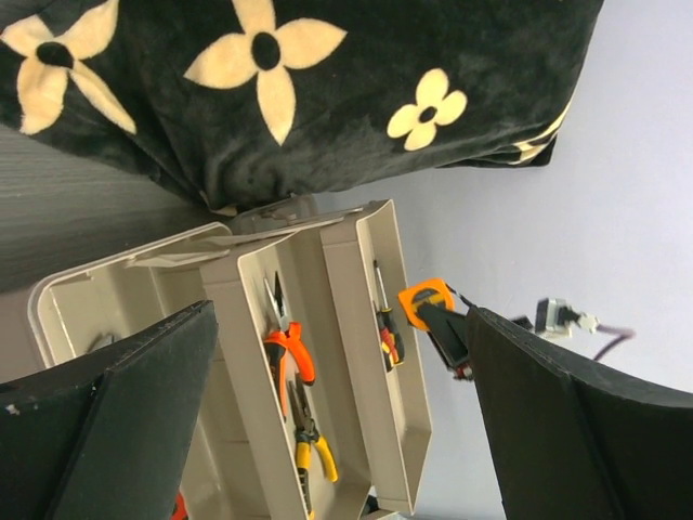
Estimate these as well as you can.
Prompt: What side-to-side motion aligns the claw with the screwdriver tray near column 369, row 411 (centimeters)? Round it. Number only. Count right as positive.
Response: 3

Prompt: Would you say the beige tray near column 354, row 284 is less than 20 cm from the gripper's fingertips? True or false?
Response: False.

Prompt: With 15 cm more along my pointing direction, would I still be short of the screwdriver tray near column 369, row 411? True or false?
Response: False.

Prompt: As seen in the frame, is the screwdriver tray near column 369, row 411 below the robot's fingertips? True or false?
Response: True.

